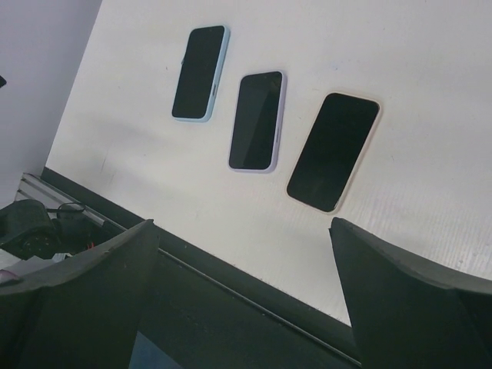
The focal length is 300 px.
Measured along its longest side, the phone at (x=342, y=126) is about 14.9 centimetres.
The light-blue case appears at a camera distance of 49.1 centimetres.
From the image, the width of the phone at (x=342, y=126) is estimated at 6.9 centimetres.
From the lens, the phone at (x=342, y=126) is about 37.5 centimetres away.
